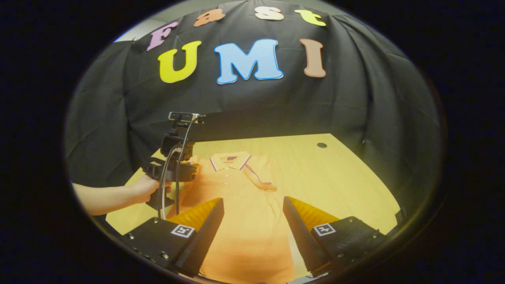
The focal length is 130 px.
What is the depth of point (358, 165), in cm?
38.0
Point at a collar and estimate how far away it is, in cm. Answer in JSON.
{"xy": [239, 158], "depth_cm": 53.6}
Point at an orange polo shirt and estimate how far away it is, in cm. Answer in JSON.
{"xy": [249, 230], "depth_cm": 23.7}
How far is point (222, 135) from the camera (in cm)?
71.0
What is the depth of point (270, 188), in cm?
35.3
